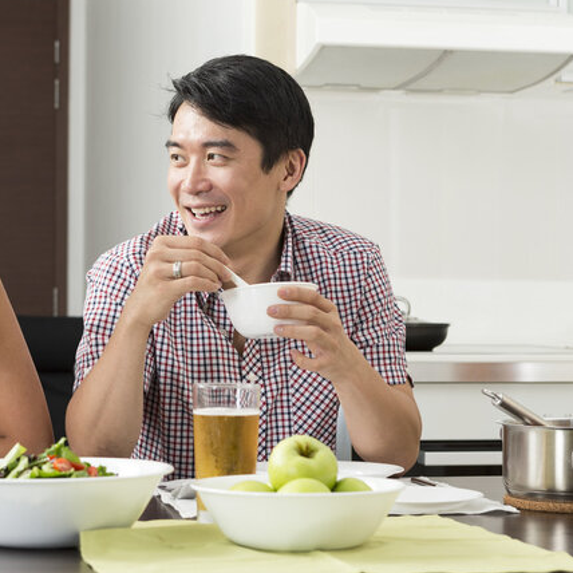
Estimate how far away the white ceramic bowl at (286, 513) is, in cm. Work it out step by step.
Edges: (195, 490), (400, 494)
Actual span ≈ 18.6 cm
Span in pixels = sqrt((400 - 195)^2 + (494 - 490)^2) = 205 px
Focal length ≈ 1140 px
Depth = focal length * actual span / span in pixels = 1140 * 18.6 / 205 = 103.4 cm
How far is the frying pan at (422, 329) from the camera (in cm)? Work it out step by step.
Edges: (407, 298), (407, 351)
Actual span ≈ 13.5 cm
Span in pixels = 351 - 298 = 53 px
Depth = focal length * actual span / span in pixels = 1140 * 13.5 / 53 = 290.4 cm
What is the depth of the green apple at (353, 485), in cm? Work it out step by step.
Edges: (331, 489), (371, 489)
Actual span ≈ 3.8 cm
Span in pixels = 371 - 331 = 40 px
Depth = focal length * actual span / span in pixels = 1140 * 3.8 / 40 = 108.3 cm
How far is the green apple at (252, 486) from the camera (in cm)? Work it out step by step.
Edges: (230, 488), (274, 489)
Actual span ≈ 4.2 cm
Span in pixels = sqrt((274 - 230)^2 + (489 - 488)^2) = 44 px
Depth = focal length * actual span / span in pixels = 1140 * 4.2 / 44 = 108.8 cm
